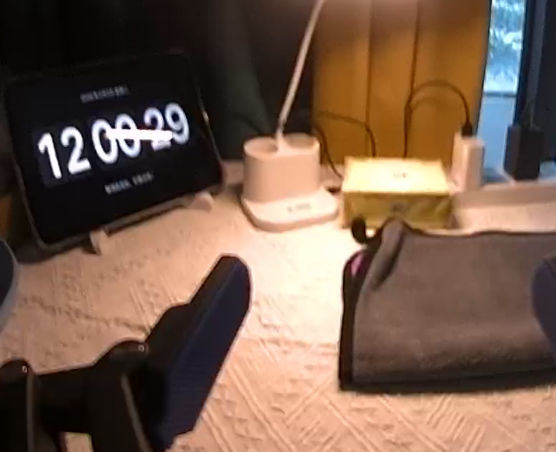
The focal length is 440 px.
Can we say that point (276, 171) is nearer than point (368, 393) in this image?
No

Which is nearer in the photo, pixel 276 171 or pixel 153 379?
pixel 153 379

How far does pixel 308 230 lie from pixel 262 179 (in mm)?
79

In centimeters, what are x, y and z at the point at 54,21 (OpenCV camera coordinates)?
(-33.8, -26.3, 52.2)

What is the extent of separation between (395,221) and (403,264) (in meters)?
0.057

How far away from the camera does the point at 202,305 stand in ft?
0.323

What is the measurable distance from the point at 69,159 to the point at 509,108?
710mm

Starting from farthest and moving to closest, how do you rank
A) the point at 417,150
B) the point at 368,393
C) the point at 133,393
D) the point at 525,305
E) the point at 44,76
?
1. the point at 417,150
2. the point at 44,76
3. the point at 525,305
4. the point at 368,393
5. the point at 133,393

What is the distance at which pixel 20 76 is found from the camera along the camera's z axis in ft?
1.315

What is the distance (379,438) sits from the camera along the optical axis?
25.1 centimetres

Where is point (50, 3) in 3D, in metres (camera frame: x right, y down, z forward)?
(-0.342, -0.284, 0.504)

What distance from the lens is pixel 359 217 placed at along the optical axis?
0.472 metres

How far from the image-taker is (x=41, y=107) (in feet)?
1.367

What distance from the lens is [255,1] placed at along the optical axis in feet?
1.612

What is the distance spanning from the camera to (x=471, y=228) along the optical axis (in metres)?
0.460

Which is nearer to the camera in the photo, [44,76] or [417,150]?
[44,76]

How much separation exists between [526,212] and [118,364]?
52.7cm

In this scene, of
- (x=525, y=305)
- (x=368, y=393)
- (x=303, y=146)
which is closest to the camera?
(x=368, y=393)

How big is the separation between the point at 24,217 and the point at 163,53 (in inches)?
10.23

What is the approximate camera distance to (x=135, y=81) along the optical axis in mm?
488

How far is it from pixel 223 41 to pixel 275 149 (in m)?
0.154

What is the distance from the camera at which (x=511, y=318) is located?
0.311m

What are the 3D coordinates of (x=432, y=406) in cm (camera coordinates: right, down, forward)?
(9.6, 12.5, 26.7)
